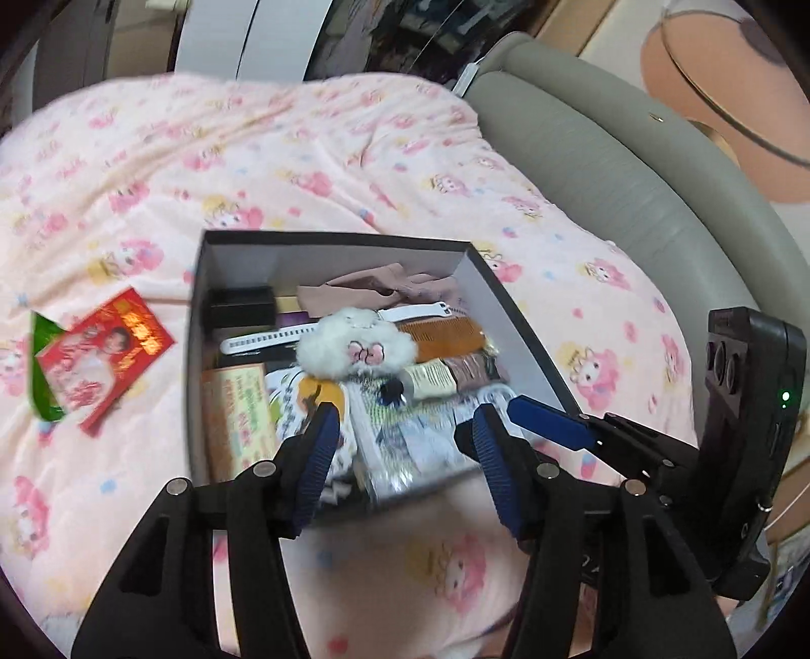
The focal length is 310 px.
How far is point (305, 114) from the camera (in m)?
0.626
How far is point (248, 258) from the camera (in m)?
0.256
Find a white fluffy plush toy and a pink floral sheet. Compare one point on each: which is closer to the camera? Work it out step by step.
White fluffy plush toy: at (353, 341), depth: about 24.5 cm
Pink floral sheet: at (288, 170), depth: about 45.3 cm
Comparison: 24.5 < 45.3
Closer: white fluffy plush toy
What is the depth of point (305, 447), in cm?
8.7
